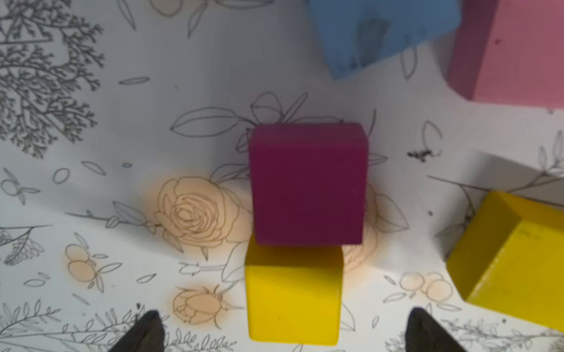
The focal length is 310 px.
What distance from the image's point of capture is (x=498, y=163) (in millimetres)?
92

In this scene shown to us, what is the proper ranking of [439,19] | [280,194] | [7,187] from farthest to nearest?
1. [7,187]
2. [280,194]
3. [439,19]

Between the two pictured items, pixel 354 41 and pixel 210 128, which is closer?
pixel 354 41

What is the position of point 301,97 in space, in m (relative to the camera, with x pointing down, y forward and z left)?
(-0.021, 0.086, -0.006)

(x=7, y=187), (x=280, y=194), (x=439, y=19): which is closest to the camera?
(x=439, y=19)

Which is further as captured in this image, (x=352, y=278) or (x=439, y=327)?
(x=352, y=278)

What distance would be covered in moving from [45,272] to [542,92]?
166 millimetres

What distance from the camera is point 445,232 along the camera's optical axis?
0.103m

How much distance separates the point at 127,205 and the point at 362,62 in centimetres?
8.6

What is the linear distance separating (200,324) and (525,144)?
0.414 ft

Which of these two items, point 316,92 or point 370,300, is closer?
point 316,92

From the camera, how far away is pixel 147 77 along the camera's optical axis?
0.086 metres

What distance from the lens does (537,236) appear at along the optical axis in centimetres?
8.4

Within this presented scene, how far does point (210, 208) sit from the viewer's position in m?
0.105

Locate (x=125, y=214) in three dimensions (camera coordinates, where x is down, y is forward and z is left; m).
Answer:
(0.012, 0.108, 0.053)

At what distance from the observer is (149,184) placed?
10.2 centimetres

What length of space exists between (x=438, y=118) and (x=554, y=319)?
66 mm

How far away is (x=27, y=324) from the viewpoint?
136mm

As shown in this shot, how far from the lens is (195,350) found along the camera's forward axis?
13.6 cm

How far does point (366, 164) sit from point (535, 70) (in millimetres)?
40

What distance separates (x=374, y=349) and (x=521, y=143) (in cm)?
8.9

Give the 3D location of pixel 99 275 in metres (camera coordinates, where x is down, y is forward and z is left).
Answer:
(0.035, 0.121, 0.069)

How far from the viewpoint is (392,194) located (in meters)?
0.098
